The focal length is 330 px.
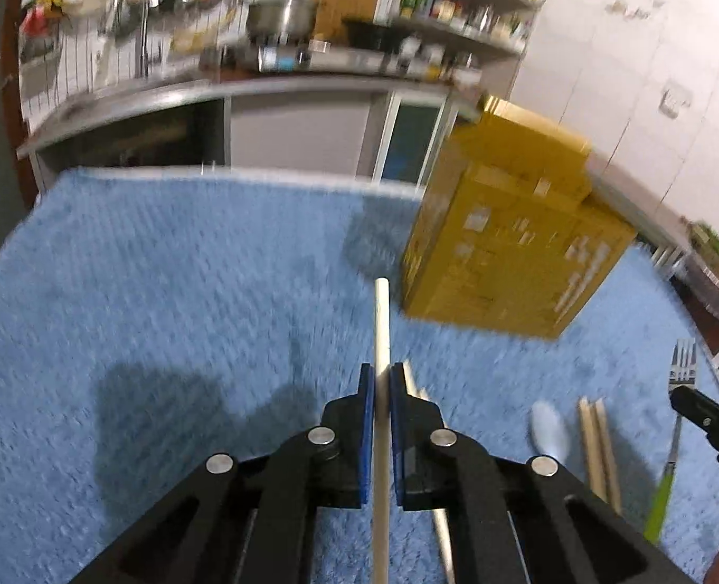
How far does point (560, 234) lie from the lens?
7.22 inches

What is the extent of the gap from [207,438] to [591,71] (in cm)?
184.8

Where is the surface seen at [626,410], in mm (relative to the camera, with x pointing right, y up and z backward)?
(250, -113, -215)

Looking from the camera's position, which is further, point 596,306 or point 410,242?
point 596,306

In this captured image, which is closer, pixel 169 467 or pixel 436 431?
pixel 436 431

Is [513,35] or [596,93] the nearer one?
[596,93]

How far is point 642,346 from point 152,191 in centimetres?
61.1

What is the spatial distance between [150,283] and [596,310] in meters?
0.45

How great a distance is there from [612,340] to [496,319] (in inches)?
6.88

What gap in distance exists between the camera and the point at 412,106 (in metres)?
1.10

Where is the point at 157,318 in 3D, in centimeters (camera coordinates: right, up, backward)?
(-15.0, -1.9, -20.7)

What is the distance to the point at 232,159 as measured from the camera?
896 mm

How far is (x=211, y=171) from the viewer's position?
0.35 m

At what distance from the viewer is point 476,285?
0.22 m

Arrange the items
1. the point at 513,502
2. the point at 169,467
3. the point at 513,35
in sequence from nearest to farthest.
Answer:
the point at 513,502
the point at 169,467
the point at 513,35

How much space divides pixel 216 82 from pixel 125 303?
822 mm

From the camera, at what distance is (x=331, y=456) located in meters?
0.07

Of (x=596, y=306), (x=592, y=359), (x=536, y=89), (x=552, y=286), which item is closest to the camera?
(x=552, y=286)

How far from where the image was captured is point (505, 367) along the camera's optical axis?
0.23 metres

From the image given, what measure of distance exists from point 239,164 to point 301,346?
35.59 inches

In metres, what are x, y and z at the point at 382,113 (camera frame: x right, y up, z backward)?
(0.076, 0.659, -1.078)

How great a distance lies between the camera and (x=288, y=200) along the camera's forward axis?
0.33 meters

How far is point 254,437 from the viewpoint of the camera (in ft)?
0.55
